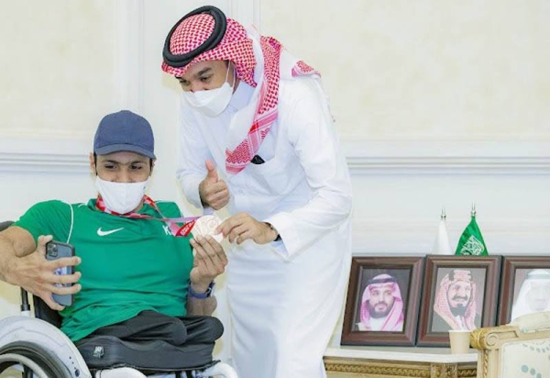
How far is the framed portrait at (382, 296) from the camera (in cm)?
388.9
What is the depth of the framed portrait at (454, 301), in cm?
383.6
